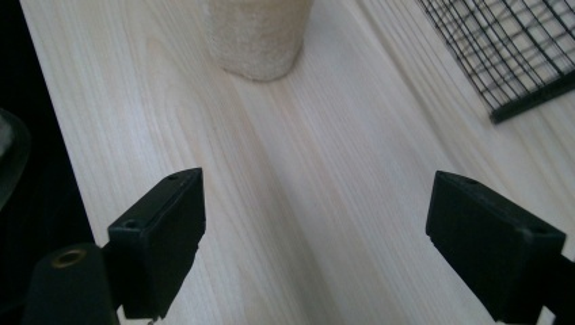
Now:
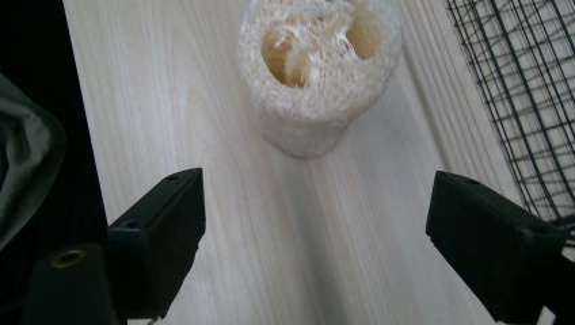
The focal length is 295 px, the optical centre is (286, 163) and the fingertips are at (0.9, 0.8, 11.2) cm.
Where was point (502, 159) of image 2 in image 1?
[451, 58]
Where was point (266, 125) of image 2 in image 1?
[221, 42]
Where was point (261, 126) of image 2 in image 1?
[217, 48]
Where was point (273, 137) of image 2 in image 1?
[231, 58]
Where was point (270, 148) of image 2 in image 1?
[231, 77]
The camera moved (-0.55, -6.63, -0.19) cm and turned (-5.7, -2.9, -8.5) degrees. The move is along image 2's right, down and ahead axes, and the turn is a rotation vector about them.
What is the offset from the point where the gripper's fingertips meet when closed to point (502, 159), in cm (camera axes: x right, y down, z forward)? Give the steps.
In image 1: (451, 58)
Lens distortion: small
With the camera's turn undone = (451, 58) rotated by (5.7, 2.9, 8.5) degrees = (495, 49)
Shift in y = 49 - 159 = -110 px
Pixels from centre = 49 - 163 = -114 px
Depth = (focal length × move down - pixels from centre × move ahead) / shift = (295 × (-6.63) - (-114) × (-0.19)) / (-110) = (-1955.85 - 21.66) / (-110) = -1977.51 / (-110) = 18.0 cm
Right of the camera = (x - centre x) × depth / focal length = (502 - 286) × 18.0 / 295 = 13.2 cm
Down from the camera = (y - centre y) × depth / focal length = (159 - 163) × 18.0 / 295 = -0.2 cm
Offset = (right, down, depth) - fingertips = (13.2, -0.2, 18.0) - (0.9, 0.8, 11.2) = (12.3, -1.0, 6.8) cm
Is that point where the fingertips would close? no
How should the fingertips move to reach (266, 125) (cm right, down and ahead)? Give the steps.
In image 1: (221, 42)
Lens distortion: small
With the camera's turn undone = (221, 42) rotated by (5.7, 2.9, 8.5) degrees = (255, 0)
Shift in y = 0 - 125 = -125 px
Pixels from centre = 0 - 163 = -163 px
Depth = (focal length × move down - pixels from centre × move ahead) / shift = (295 × (-6.63) - (-163) × (-0.19)) / (-125) = (-1955.85 - 30.97) / (-125) = -1986.82 / (-125) = 15.9 cm
Right of the camera = (x - centre x) × depth / focal length = (266 - 286) × 15.9 / 295 = -1.1 cm
Down from the camera = (y - centre y) × depth / focal length = (125 - 163) × 15.9 / 295 = -2.0 cm
Offset = (right, down, depth) - fingertips = (-1.1, -2.0, 15.9) - (0.9, 0.8, 11.2) = (-2.0, -2.8, 4.7) cm
Is that point where the fingertips would close? no
